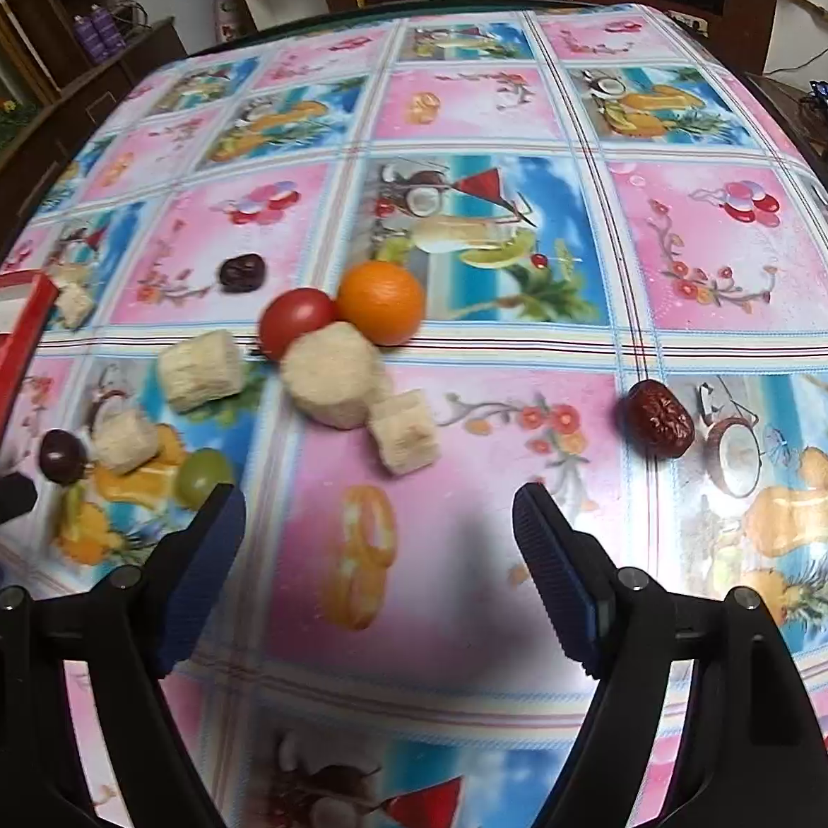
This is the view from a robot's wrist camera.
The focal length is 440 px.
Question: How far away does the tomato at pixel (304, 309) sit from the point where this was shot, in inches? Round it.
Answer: 6

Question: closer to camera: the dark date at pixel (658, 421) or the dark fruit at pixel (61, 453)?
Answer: dark date

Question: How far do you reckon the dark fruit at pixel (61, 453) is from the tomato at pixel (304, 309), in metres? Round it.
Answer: 0.14

